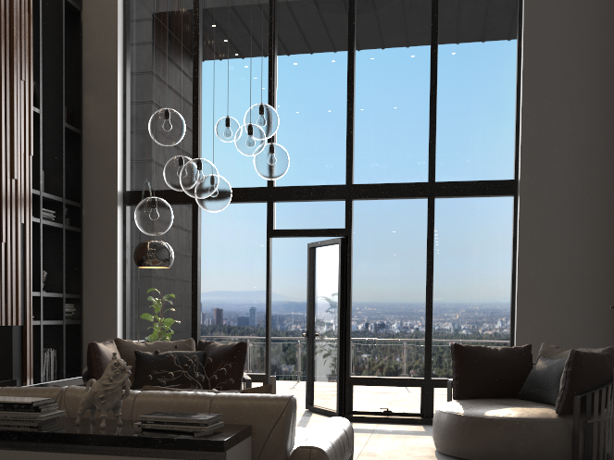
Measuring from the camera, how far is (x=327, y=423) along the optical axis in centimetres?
377

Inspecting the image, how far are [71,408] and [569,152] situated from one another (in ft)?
21.0

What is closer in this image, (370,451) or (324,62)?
(370,451)

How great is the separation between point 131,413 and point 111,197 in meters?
6.22

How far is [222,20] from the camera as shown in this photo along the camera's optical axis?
9382mm

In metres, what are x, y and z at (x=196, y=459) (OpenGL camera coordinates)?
(-0.38, -0.78, -2.69)

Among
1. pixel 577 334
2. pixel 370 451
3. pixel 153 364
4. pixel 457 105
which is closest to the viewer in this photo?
pixel 370 451

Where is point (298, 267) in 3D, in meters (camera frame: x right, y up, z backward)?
(-0.28, -1.23, -26.80)

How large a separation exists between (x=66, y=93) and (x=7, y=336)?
10.6 feet

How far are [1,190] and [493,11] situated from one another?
525 cm

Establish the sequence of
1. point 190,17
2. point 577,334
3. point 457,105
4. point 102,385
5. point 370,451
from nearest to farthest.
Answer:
point 102,385, point 370,451, point 577,334, point 457,105, point 190,17

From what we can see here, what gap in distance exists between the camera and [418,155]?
8.87 meters

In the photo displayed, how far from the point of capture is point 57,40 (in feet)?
29.1

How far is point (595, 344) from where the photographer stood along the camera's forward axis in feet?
26.6

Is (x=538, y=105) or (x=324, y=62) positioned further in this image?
(x=324, y=62)

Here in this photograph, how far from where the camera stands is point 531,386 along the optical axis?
271 inches

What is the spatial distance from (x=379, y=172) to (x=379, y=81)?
95cm

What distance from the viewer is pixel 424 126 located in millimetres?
8893

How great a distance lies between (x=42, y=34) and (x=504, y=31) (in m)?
4.84

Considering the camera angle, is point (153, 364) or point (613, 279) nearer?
point (153, 364)

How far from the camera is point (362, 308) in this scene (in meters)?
8.79

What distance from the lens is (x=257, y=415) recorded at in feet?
10.1

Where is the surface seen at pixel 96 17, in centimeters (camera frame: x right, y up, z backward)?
(-235, 235, -935)
